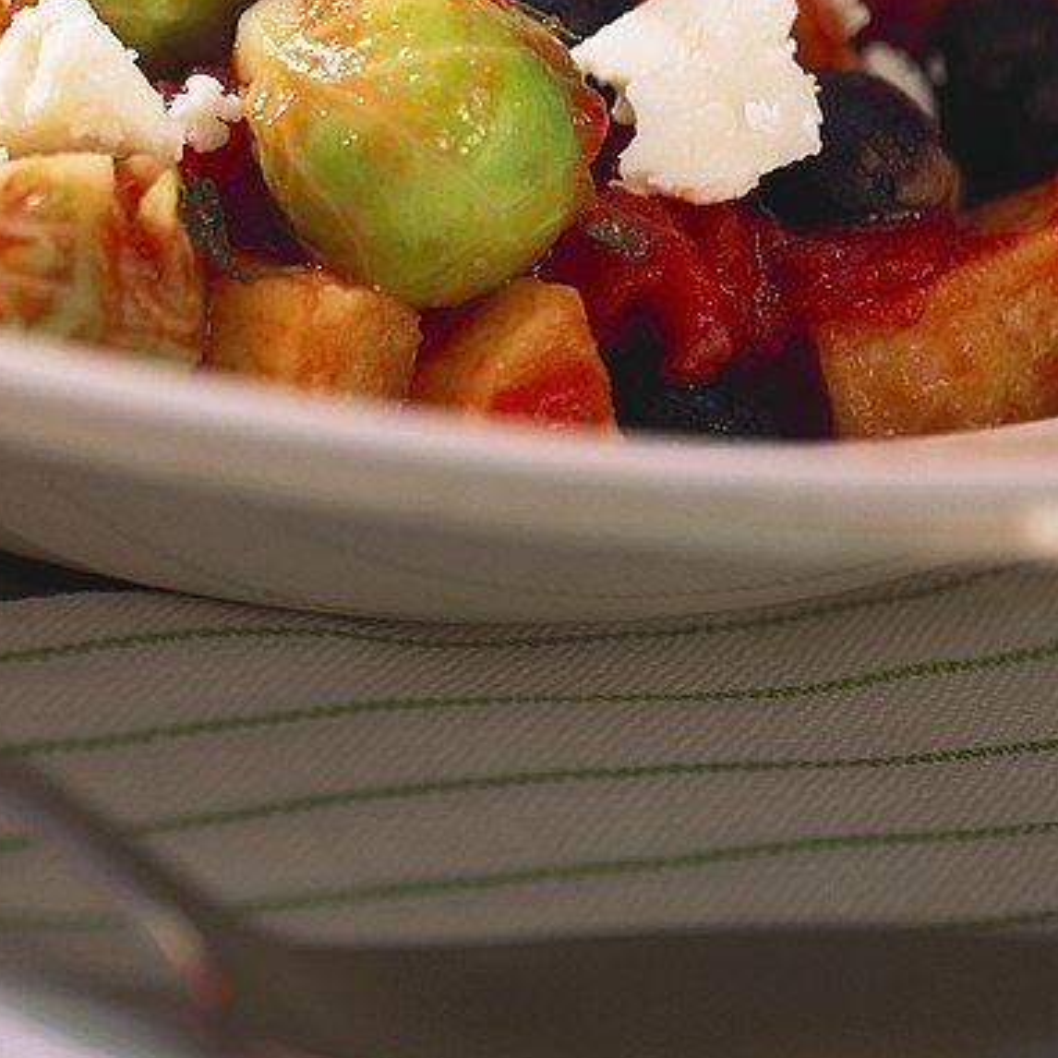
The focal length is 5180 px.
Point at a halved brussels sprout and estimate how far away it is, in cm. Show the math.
Location: (416, 128)
Endpoints: (245, 18), (563, 228)
Size in pixels = √((563 − 245)² + (228 − 18)²) = 381 px
Physical size ≈ 3.0 cm
Depth = focal length × physical size ÷ size in pixels = 5180 × 3.0 ÷ 381 = 40.8 cm
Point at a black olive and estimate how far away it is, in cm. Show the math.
Location: (859, 159)
Endpoints: (763, 211), (931, 123)
Size in pixels = √((931 − 763)² + (211 − 123)²) = 190 px
Physical size ≈ 1.6 cm
Depth = focal length × physical size ÷ size in pixels = 5180 × 1.6 ÷ 190 = 43.6 cm
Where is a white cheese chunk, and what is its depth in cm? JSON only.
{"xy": [707, 87], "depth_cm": 42.1}
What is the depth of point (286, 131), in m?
0.41
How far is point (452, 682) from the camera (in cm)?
39.4
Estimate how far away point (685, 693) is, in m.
0.40
